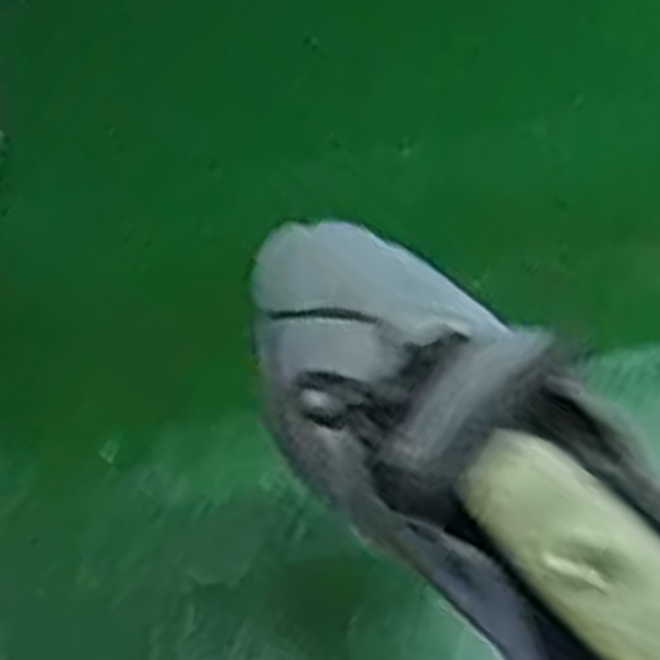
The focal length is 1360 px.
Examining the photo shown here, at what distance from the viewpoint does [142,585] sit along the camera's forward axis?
808 millimetres

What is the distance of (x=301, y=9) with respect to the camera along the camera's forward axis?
992mm

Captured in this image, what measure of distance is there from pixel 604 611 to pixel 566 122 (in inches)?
23.00

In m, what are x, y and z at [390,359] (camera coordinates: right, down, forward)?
(0.022, 0.011, 0.485)

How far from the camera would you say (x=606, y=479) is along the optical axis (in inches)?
17.66

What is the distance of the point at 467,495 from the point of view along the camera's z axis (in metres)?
0.451

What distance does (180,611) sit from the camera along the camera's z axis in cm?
79.7

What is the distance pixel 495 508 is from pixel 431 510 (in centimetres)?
2.5

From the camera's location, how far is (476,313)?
569 millimetres

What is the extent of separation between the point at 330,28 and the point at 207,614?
0.440 m

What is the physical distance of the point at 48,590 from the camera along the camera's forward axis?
822 millimetres

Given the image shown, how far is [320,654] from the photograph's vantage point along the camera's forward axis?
76.8 cm

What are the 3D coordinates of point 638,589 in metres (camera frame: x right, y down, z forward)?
(0.094, 0.079, 0.416)

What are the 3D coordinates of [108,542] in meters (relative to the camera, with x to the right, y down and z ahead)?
(-0.132, 0.127, 0.827)

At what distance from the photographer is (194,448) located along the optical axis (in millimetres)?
851
